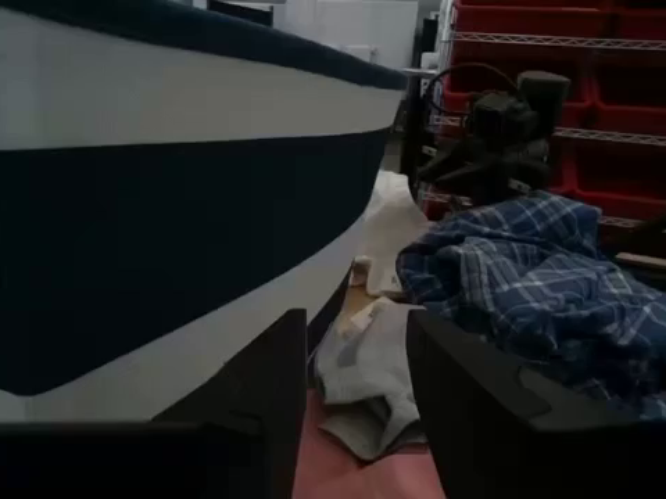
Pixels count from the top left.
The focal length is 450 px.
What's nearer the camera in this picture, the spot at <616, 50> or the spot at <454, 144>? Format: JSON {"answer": "spot at <454, 144>"}
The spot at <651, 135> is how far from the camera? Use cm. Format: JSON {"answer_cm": 197}
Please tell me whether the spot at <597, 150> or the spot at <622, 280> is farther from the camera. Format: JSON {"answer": "spot at <597, 150>"}
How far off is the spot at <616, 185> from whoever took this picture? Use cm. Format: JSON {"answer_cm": 206}
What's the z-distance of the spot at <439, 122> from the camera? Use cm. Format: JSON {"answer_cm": 214}
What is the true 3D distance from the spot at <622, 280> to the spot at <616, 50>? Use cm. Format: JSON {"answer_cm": 205}
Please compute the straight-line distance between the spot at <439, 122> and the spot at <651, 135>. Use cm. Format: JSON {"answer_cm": 90}
